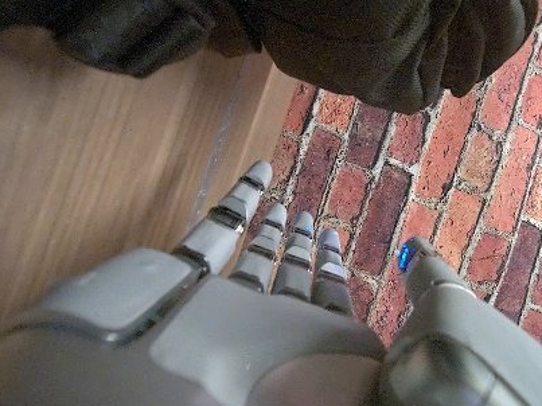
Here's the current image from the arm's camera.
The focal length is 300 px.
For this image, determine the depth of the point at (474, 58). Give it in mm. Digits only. 170
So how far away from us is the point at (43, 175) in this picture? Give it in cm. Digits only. 11.8
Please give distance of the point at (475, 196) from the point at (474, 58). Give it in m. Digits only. 0.411
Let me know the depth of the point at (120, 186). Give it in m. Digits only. 0.159
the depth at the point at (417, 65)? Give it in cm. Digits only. 16.1
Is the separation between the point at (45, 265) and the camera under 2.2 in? no
